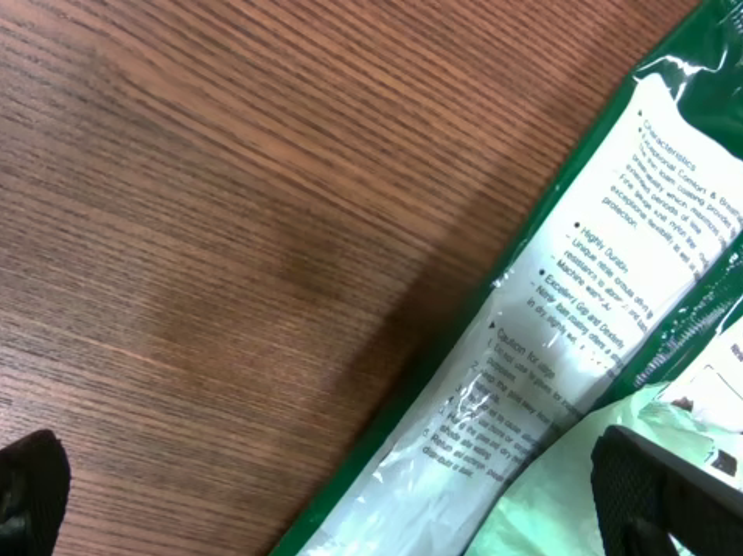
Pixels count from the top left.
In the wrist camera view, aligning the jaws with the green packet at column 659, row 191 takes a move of 9 centimetres to the right and 3 centimetres up.
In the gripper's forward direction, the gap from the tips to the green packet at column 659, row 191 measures 7 centimetres.
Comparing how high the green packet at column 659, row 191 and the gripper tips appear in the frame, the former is higher.
